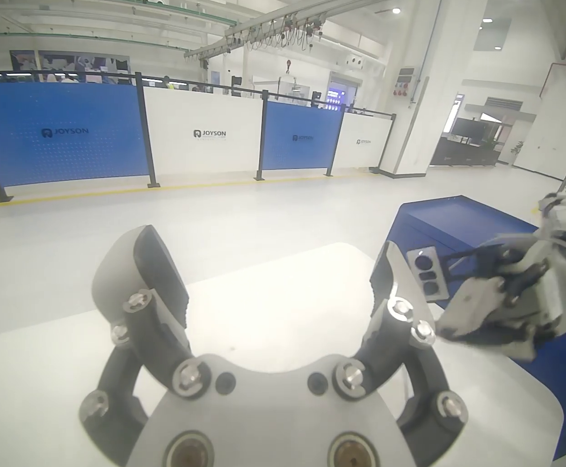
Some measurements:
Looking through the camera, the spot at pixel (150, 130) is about 7.7 feet away.
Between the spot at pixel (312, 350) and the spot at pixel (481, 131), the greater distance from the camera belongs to the spot at pixel (481, 131).
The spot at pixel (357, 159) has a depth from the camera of 13.6 feet.
